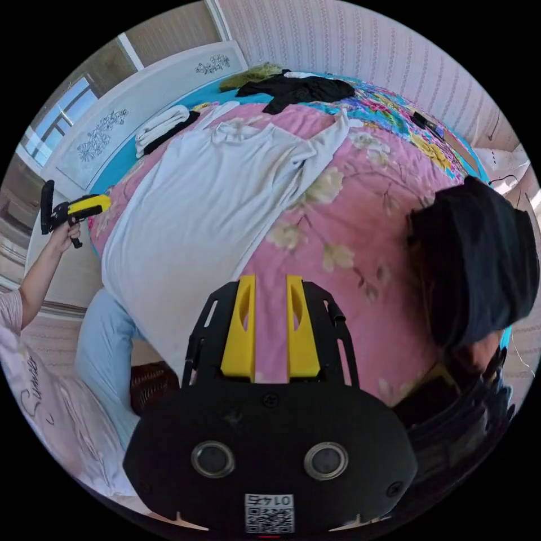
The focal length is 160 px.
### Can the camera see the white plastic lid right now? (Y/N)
N.

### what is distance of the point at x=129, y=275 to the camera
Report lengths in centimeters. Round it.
About 26 cm.

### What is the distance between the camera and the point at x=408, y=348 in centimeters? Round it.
About 17 cm.

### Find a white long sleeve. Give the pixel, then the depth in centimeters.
x=197, y=213, 27 cm

